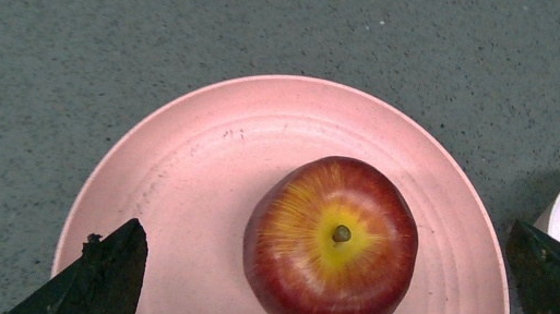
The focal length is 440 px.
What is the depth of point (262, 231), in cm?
17.8
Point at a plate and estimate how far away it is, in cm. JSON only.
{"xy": [191, 170], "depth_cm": 25.6}
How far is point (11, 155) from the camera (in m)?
0.261
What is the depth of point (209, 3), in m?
0.329
